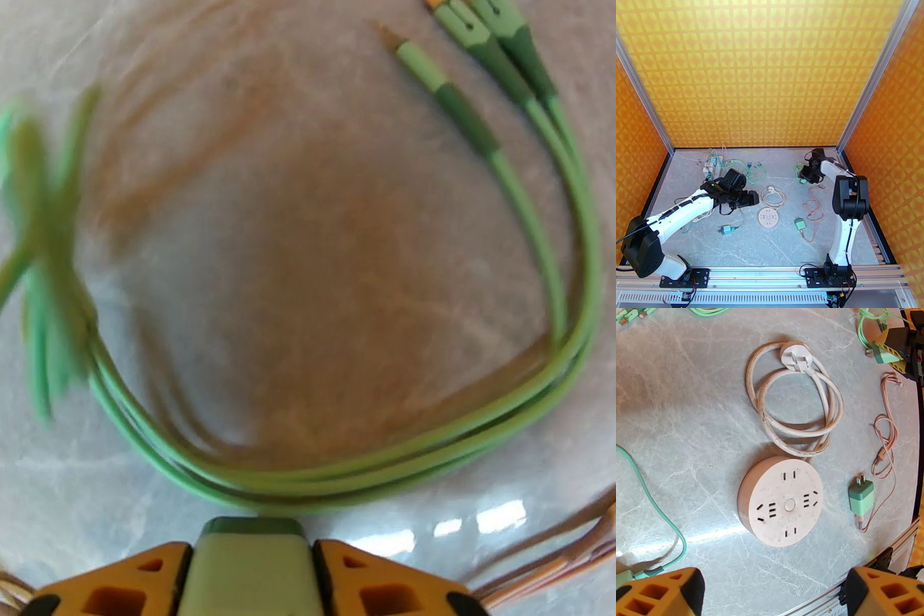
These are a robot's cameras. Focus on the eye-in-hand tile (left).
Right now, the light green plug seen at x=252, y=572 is 1.3 centimetres from the gripper tips.
